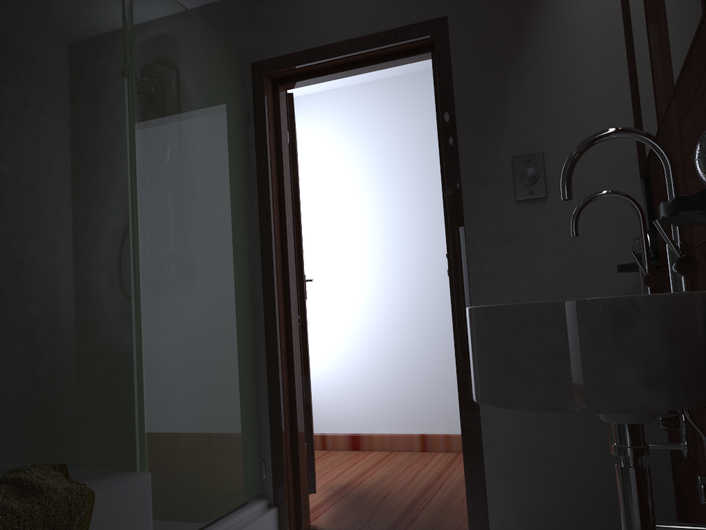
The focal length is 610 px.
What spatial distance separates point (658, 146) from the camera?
1.05 meters

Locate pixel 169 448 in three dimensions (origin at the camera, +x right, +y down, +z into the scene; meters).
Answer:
(-0.60, 0.60, 1.98)

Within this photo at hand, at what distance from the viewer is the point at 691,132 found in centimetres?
109

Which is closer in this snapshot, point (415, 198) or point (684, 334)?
point (684, 334)

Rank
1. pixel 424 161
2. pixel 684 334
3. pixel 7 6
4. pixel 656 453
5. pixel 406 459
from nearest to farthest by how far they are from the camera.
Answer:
pixel 684 334 → pixel 656 453 → pixel 7 6 → pixel 406 459 → pixel 424 161

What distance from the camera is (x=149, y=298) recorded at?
1.96 metres

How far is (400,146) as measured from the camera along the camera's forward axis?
4061 mm

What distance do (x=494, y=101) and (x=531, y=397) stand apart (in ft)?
5.20

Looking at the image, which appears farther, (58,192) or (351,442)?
(351,442)

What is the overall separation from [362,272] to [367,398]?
2.73 feet

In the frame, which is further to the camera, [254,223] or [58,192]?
[254,223]

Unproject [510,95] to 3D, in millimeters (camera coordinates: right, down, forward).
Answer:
(579, -622, 2247)

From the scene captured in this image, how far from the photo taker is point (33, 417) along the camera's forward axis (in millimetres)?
2000

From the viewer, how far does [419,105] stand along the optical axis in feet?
13.2

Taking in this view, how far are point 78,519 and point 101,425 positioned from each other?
16.6 inches

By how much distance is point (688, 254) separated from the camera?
3.32 ft

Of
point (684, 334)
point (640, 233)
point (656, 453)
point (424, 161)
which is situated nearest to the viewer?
point (684, 334)

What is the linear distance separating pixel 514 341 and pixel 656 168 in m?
0.94

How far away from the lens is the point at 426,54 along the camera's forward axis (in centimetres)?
247

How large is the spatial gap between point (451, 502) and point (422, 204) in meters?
1.89

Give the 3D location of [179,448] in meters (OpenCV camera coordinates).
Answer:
(-0.58, 0.61, 2.03)

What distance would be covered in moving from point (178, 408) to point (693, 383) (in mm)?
1615

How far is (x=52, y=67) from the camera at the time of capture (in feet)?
6.78
